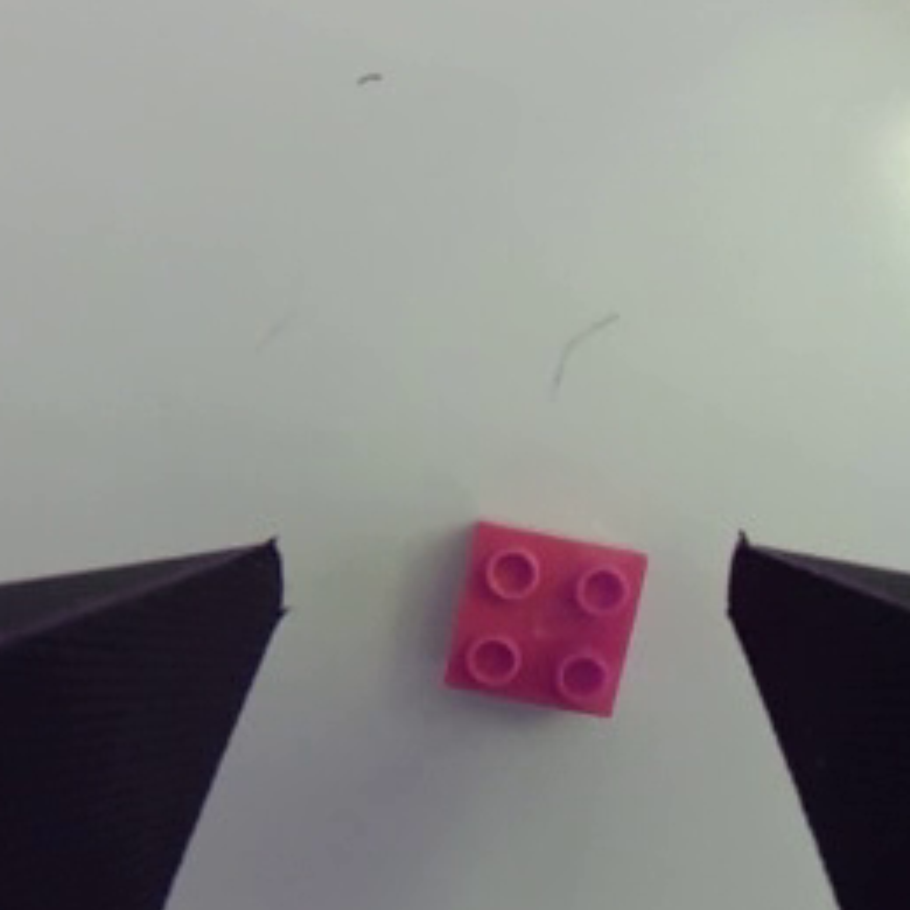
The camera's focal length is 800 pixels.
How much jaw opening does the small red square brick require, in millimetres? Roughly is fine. 32
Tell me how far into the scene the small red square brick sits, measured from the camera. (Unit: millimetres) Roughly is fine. 136
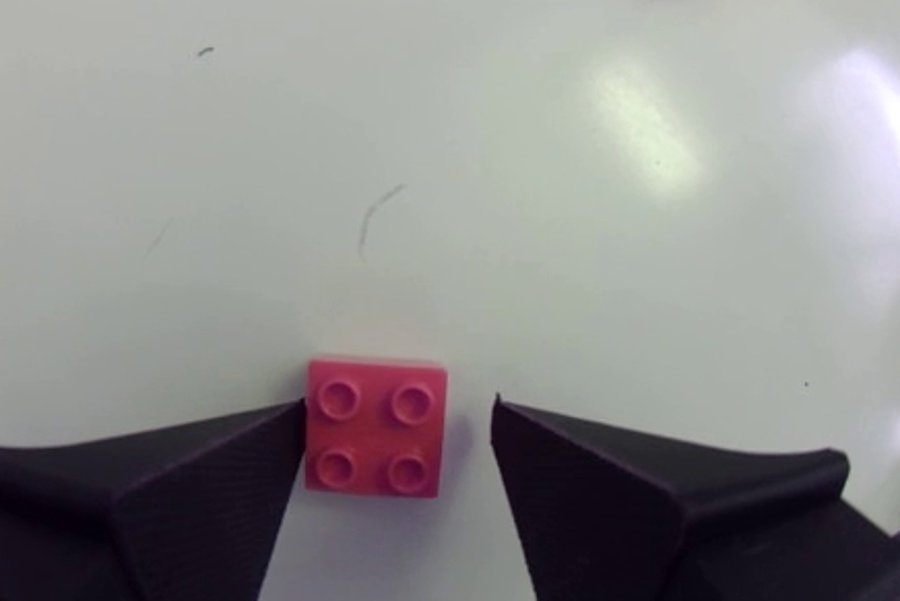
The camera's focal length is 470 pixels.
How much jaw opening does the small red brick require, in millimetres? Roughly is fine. 33
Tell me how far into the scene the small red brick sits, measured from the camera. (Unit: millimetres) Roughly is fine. 108
